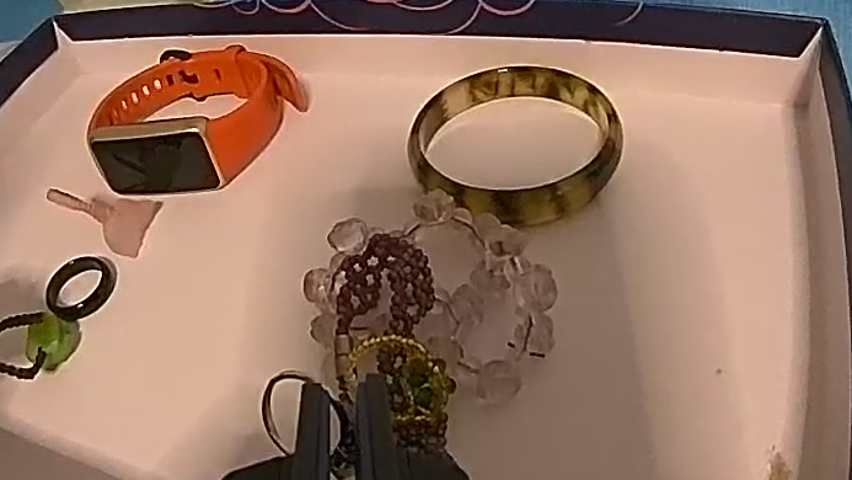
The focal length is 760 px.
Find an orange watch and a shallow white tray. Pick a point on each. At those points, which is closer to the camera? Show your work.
Orange watch: at (143, 153), depth ≈ 22.8 cm
Shallow white tray: at (689, 436), depth ≈ 14.1 cm
Depths: 14.1 < 22.8
Answer: shallow white tray
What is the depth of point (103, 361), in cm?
19.6
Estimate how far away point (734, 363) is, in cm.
14.9
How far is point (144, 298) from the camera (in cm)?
20.9
